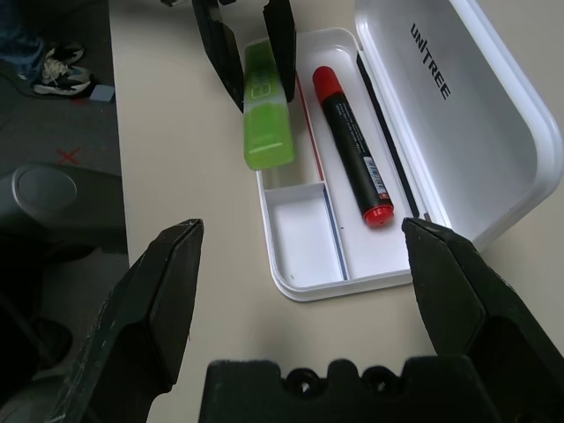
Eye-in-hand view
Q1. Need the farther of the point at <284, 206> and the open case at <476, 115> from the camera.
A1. The point at <284, 206>.

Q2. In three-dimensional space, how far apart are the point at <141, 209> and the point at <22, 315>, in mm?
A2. Approximately 227 mm.

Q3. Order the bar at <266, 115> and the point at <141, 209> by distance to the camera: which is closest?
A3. The bar at <266, 115>.

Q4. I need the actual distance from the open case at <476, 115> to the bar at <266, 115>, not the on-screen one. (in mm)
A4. Approximately 99 mm.

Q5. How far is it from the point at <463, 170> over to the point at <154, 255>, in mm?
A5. Approximately 138 mm.

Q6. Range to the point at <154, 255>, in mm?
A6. Approximately 93 mm.

